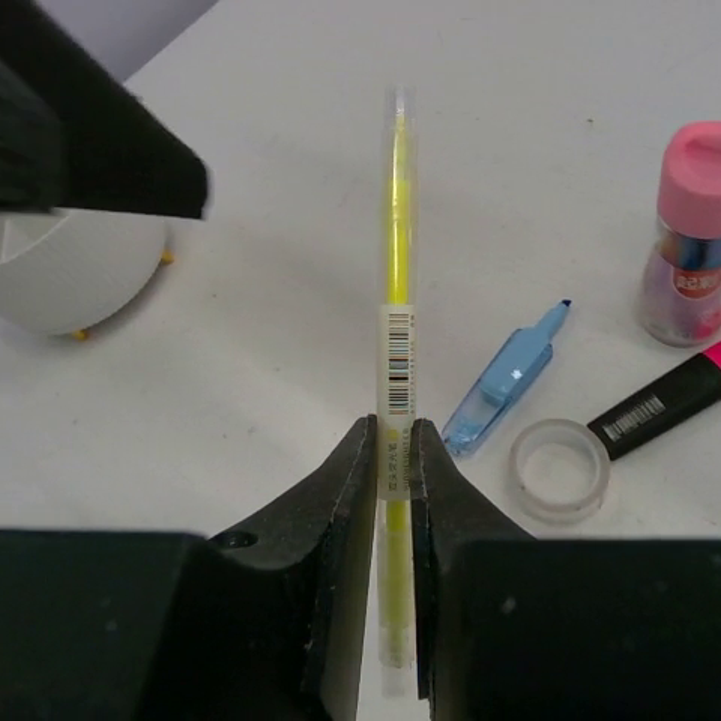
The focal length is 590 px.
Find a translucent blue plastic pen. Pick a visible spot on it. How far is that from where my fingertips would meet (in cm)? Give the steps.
Where the fingertips would meet: at (395, 435), depth ≈ 14.9 cm
Translucent blue plastic pen: at (526, 353), depth ≈ 33.9 cm
Forward = object depth - fingertip depth = 33.9 - 14.9 = 19.0 cm
Right of the fingertips ≈ 6.7 cm
Down from the fingertips ≈ -2.6 cm
Total distance = √(forward² + right² + down²) = √(19.0² + 6.7² + (-2.6)²) = 20.3 cm
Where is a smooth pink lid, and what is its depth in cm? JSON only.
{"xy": [718, 164], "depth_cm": 23.0}
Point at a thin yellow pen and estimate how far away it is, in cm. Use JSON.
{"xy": [395, 374], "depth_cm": 14.6}
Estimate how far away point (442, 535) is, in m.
0.077
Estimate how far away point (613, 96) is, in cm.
44.5
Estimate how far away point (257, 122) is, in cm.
54.4
